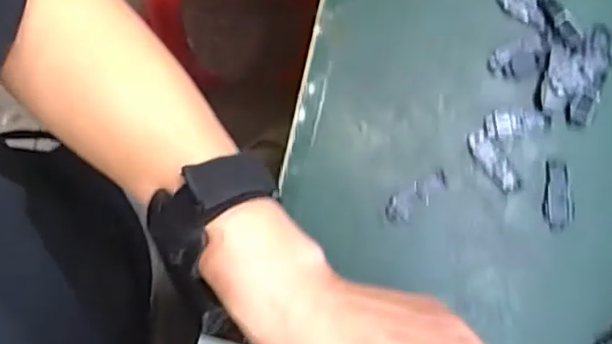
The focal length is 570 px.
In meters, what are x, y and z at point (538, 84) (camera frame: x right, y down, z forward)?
(0.139, -0.052, 0.339)

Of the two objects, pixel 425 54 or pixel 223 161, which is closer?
pixel 223 161

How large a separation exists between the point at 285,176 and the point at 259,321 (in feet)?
0.366

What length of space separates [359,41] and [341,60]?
17 millimetres

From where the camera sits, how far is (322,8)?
0.345 m

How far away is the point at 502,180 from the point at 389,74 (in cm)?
9.1

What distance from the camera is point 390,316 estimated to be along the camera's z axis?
0.814 ft

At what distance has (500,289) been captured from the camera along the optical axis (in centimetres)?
32.2

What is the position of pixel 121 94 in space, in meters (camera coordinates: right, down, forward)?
(-0.084, -0.035, 0.258)

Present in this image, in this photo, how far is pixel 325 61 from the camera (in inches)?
13.35

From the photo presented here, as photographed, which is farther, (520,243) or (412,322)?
(520,243)

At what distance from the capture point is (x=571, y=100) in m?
0.336

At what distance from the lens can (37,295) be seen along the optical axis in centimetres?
26.9

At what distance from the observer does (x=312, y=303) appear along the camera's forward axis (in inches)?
9.45

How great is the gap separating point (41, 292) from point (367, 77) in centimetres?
21.1

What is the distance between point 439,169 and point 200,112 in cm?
14.1

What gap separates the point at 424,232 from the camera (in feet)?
1.055

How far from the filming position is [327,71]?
339 millimetres

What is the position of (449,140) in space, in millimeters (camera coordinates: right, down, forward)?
(84, -19, 331)

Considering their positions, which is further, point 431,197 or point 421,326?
point 431,197

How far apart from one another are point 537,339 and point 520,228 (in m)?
0.063
